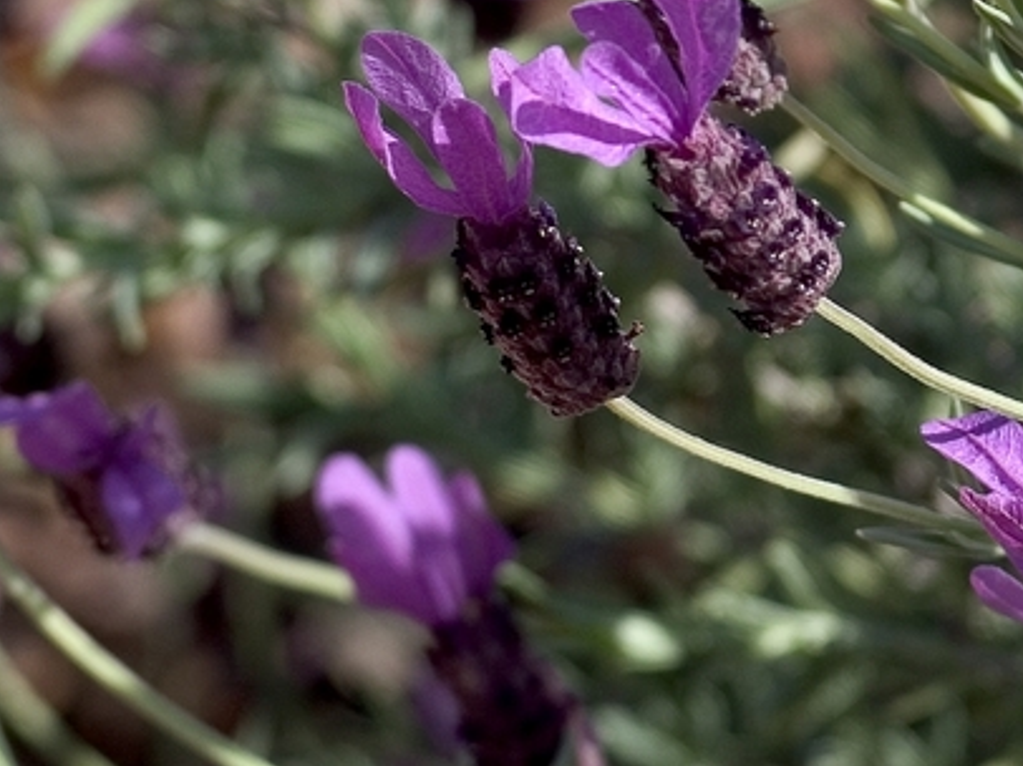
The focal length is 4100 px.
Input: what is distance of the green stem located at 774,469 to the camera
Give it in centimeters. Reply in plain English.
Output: The green stem located at 774,469 is at a depth of 32 centimeters.
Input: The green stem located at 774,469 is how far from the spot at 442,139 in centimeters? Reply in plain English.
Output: The 3D distance between the spot at 442,139 and the green stem located at 774,469 comes to 4 centimeters.
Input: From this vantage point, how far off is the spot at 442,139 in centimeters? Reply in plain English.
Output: The spot at 442,139 lies at roughly 32 centimeters from the camera.
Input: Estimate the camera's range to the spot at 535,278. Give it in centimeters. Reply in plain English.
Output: The picture puts the spot at 535,278 at a depth of 33 centimeters.
